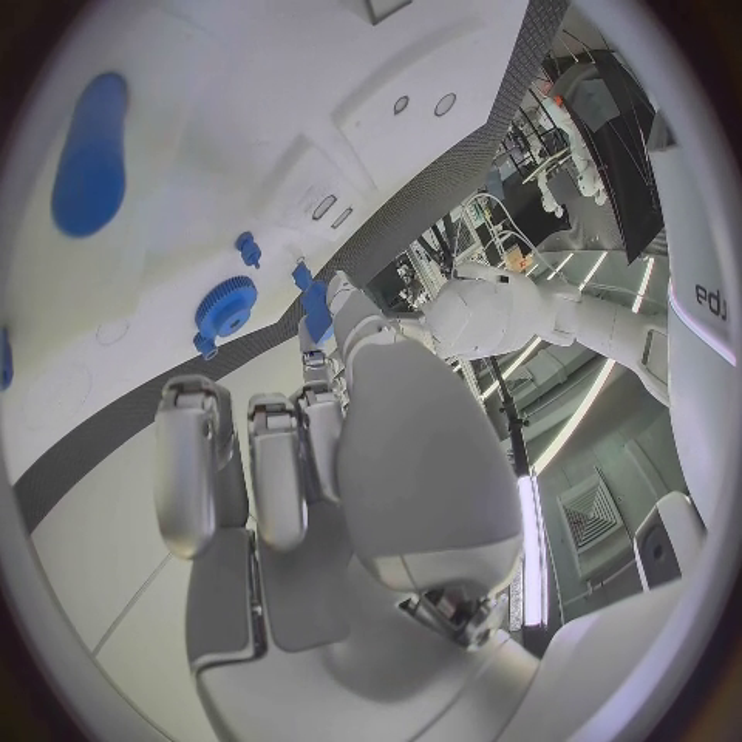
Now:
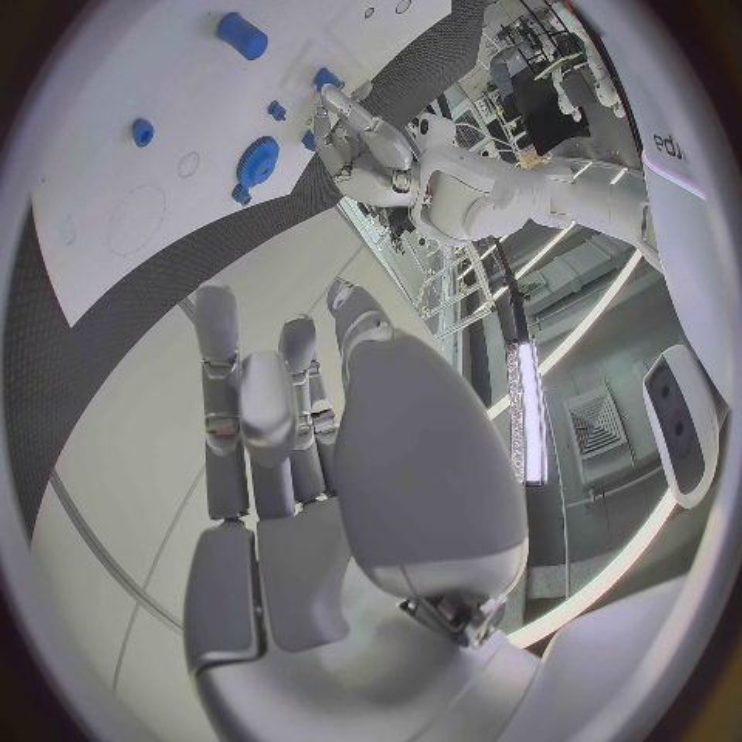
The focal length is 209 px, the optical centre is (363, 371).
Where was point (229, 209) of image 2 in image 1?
[193, 351]
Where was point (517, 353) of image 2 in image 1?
[516, 485]
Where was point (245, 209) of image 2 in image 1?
[216, 345]
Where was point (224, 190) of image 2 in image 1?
[181, 339]
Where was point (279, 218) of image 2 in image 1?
[263, 340]
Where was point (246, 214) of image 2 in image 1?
[219, 348]
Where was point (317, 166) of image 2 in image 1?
[311, 291]
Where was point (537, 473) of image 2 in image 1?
[537, 613]
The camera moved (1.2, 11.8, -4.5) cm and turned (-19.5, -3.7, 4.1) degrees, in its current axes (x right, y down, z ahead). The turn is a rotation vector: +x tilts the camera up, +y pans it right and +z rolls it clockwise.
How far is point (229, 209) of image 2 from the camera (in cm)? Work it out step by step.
Match in image 1: (193, 351)
Lens distortion: too large to triangulate
Estimated depth ~ 22.8 cm
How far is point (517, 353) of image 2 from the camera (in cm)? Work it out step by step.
Match in image 1: (516, 485)
Lens distortion: too large to triangulate
Estimated depth ~ 59.2 cm
